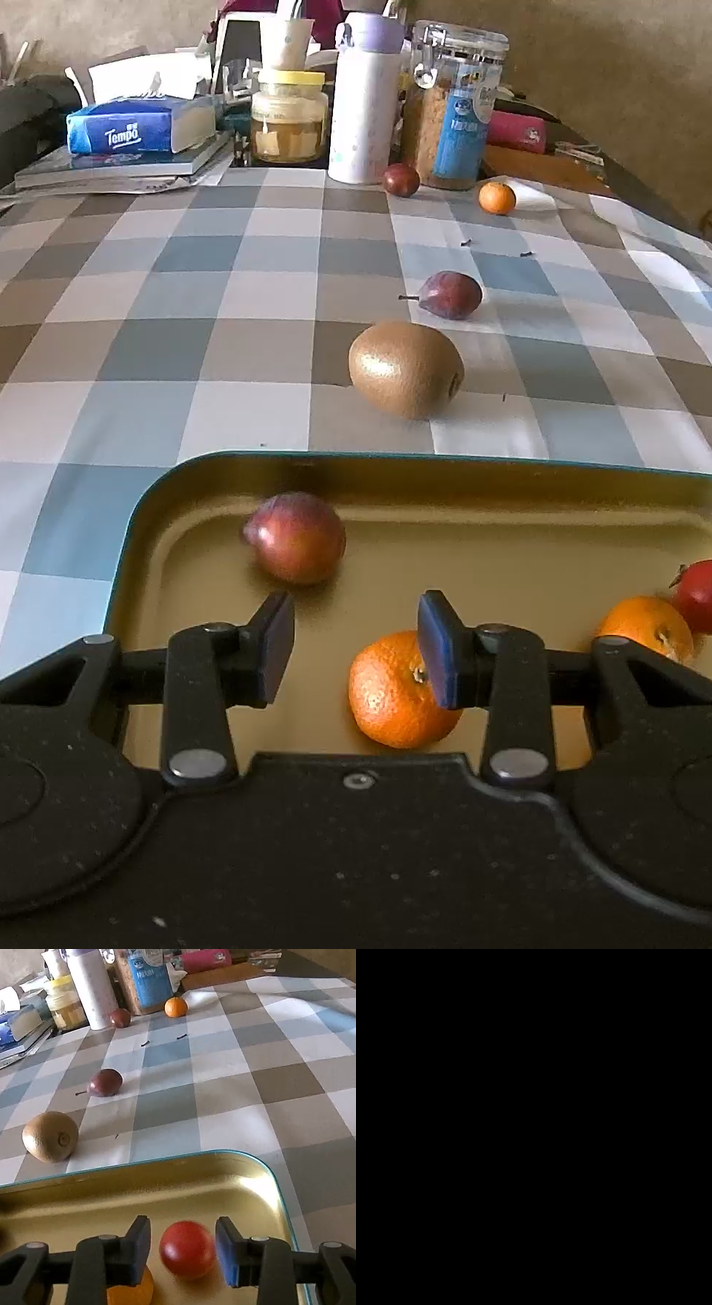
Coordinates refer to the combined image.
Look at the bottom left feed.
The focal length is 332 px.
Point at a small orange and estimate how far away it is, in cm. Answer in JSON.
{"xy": [175, 1006], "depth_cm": 52.9}
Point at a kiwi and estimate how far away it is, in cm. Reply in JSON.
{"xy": [50, 1137], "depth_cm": 28.6}
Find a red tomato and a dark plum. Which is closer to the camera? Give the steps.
Red tomato: pixel (188, 1250), depth ≈ 16.3 cm
Dark plum: pixel (104, 1083), depth ≈ 36.9 cm
Comparison: 16.3 < 36.9
Closer: red tomato
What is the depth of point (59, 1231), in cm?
24.4
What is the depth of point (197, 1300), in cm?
18.1
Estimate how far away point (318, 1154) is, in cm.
24.8
